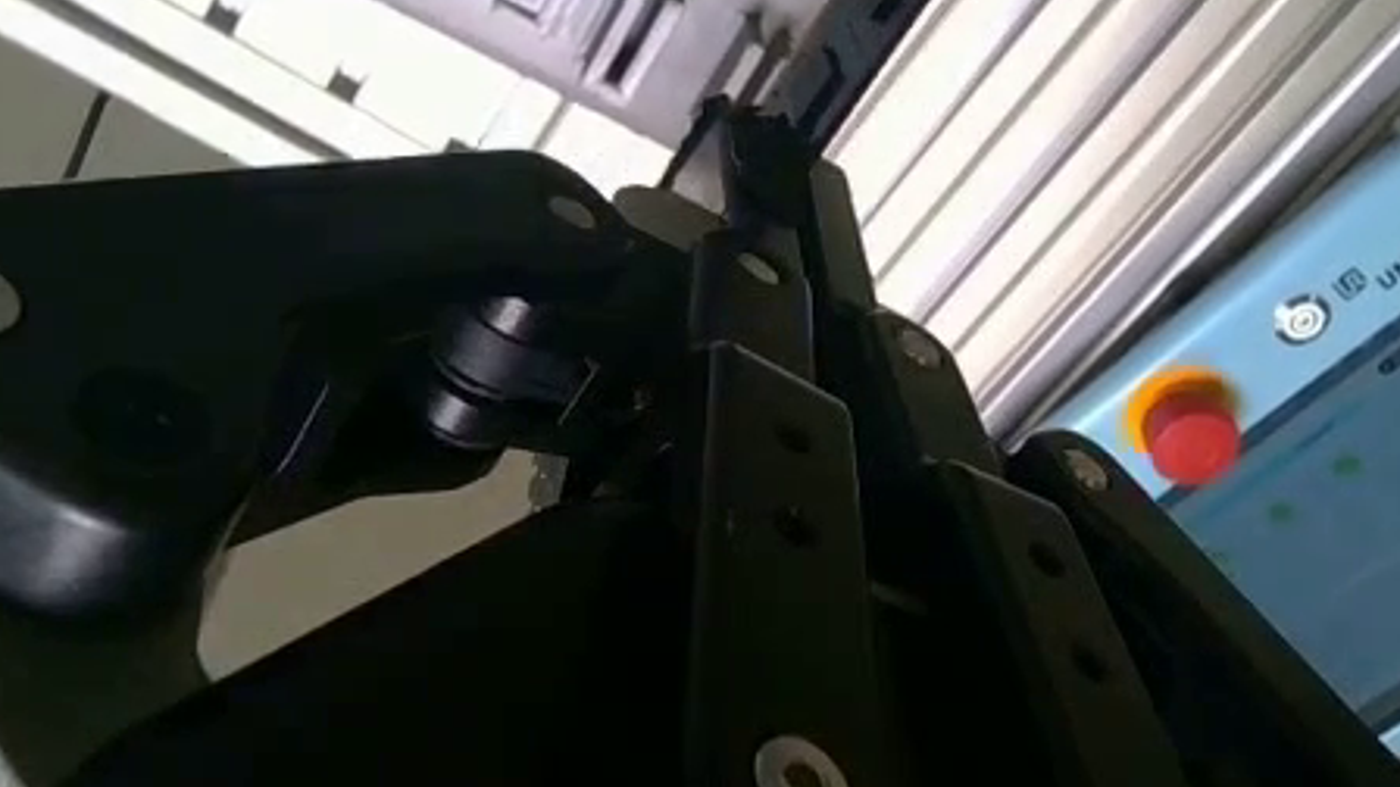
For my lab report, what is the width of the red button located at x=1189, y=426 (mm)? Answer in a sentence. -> The breadth of the red button located at x=1189, y=426 is about 28 mm.
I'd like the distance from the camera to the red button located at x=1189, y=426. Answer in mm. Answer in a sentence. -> Looking through the camera, the red button located at x=1189, y=426 is about 382 mm away.
